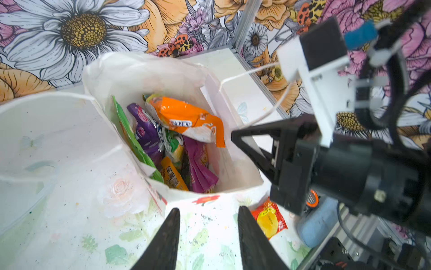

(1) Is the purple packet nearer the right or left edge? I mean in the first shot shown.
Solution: Left.
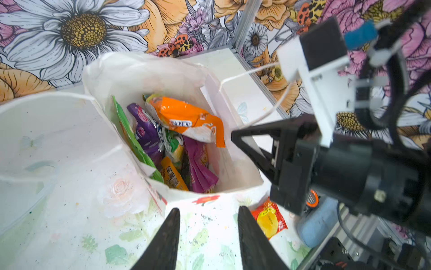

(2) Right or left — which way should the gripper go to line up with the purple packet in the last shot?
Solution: Left.
